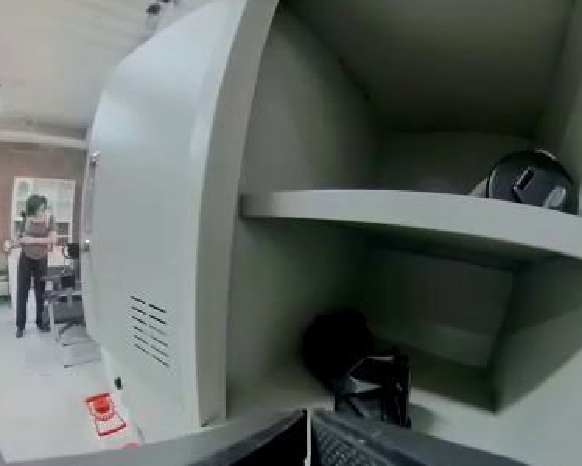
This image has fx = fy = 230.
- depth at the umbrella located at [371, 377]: 16.9 cm
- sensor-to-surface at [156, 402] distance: 22.7 cm
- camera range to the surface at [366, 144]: 41.5 cm
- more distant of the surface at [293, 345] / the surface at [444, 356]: The surface at [444, 356]
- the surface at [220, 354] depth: 17.4 cm
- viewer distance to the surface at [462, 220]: 10.7 cm
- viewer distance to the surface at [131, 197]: 22.6 cm
